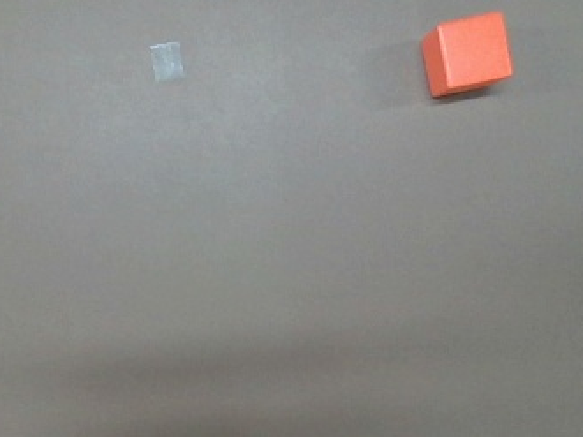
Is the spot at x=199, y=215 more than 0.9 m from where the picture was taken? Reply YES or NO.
NO
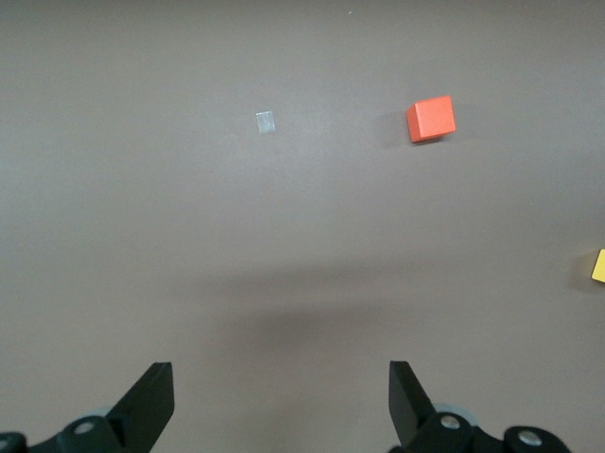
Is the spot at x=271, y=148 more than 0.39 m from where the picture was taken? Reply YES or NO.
YES
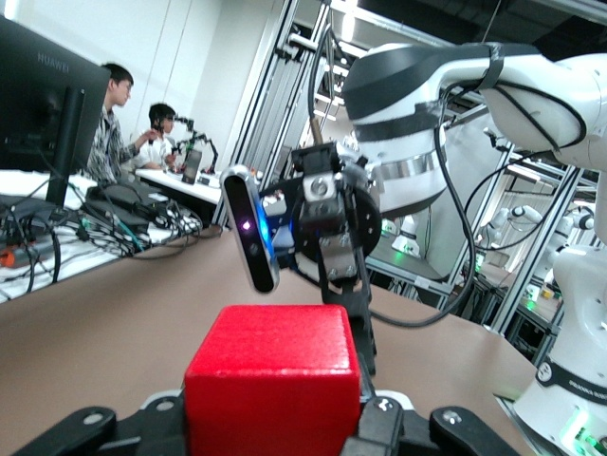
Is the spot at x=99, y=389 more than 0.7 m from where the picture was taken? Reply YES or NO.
NO
